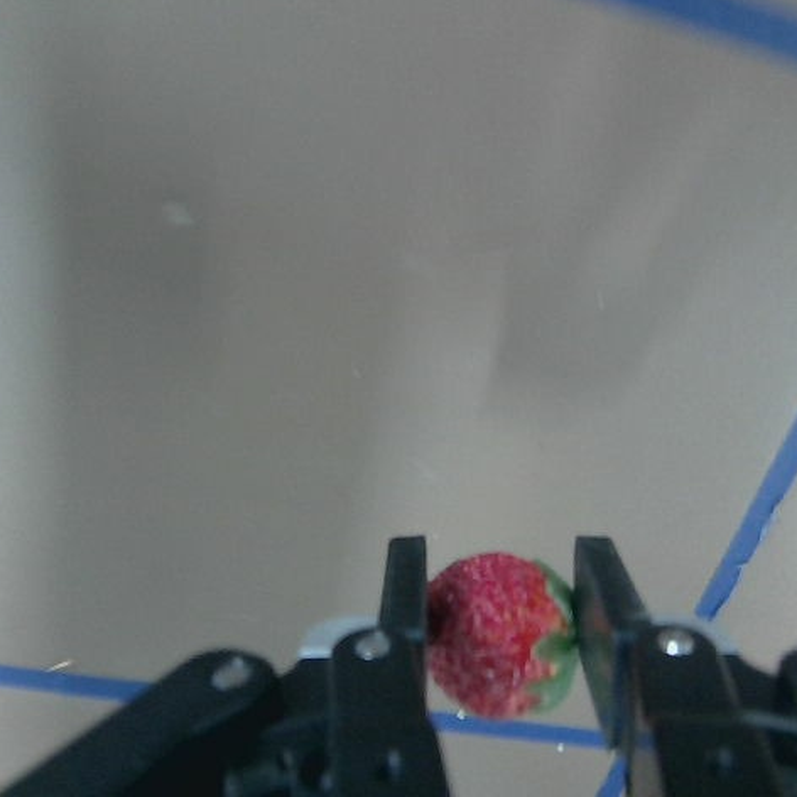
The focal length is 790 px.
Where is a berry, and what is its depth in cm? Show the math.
Position in the image: (493, 632)
Edge pixels: (503, 553), (503, 718)
Apparent size = 718 − 553 = 165 px
Real size ≈ 3.2 cm
Distance from the camera = focal length × real size / apparent size = 790 × 3.2 / 165 = 15.3 cm
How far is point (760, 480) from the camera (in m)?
0.25
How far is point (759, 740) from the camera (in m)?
0.08
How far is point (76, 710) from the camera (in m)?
0.27
